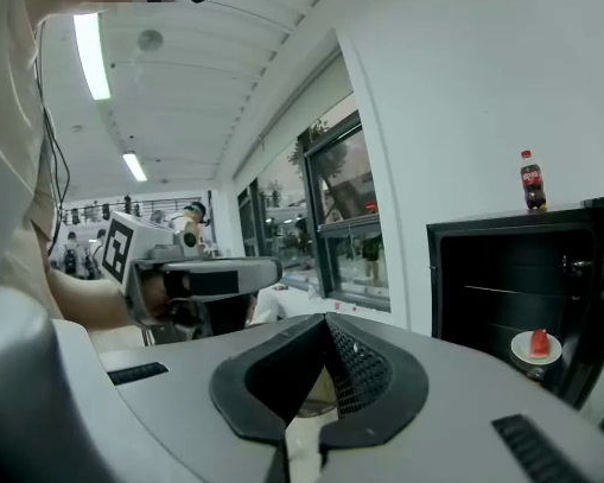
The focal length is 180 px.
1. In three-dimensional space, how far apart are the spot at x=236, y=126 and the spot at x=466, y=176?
297 centimeters
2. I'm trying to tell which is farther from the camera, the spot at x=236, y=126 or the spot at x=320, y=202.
the spot at x=236, y=126
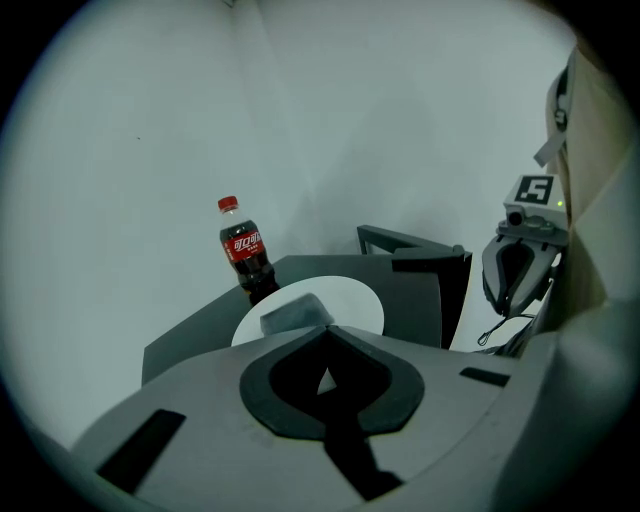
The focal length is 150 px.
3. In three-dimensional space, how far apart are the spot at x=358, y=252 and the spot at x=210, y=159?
58 centimeters
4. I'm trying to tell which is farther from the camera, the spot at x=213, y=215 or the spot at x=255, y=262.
the spot at x=213, y=215
